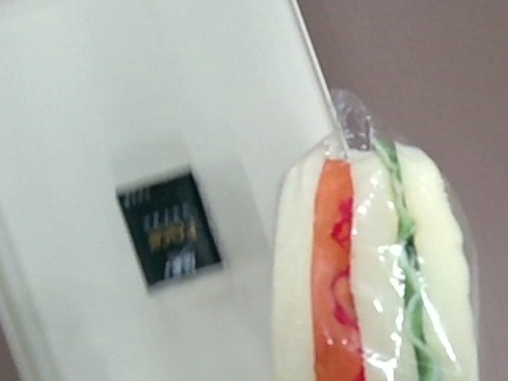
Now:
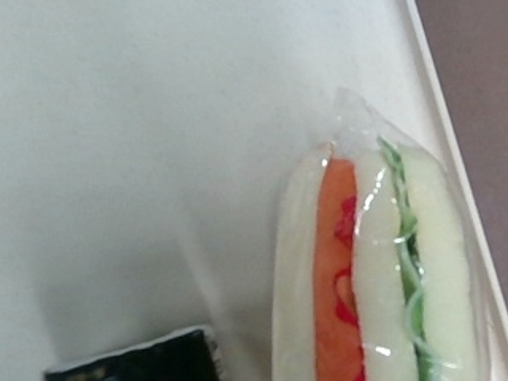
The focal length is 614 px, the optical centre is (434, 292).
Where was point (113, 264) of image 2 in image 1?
[147, 144]
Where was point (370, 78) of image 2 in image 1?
[278, 42]
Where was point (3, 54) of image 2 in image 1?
[91, 41]
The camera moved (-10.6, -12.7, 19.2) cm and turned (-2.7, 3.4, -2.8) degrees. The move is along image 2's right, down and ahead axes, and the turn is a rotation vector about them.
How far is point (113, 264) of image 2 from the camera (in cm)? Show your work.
Same point in image 1: (147, 144)
Lens distortion: small
Without the rotation = (147, 144) rotated by (2.7, -3.4, 2.8) degrees = (106, 93)
Shift in y = 93 - 264 = -171 px
Pixels from centre = 93 - 292 = -199 px
Depth = (focal length * move down - pixels from centre * move ahead) / shift = (614 * (-12.7) - (-199) * 19.2) / (-171) = (-7797.8 - (-3820.8)) / (-171) = -3977 / (-171) = 23.3 cm
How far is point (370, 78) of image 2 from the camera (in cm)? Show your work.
Same point in image 1: (278, 42)
Lens distortion: small
Without the rotation = (278, 42) rotated by (2.7, -3.4, 2.8) degrees = (249, -6)
Shift in x = 249 - 370 = -121 px
Pixels from centre = 249 - 434 = -185 px
Depth = (focal length * move right - pixels from centre * move ahead) / shift = (614 * (-10.6) - (-185) * 19.2) / (-121) = (-6508.4 - (-3552)) / (-121) = -2956.4 / (-121) = 24.4 cm
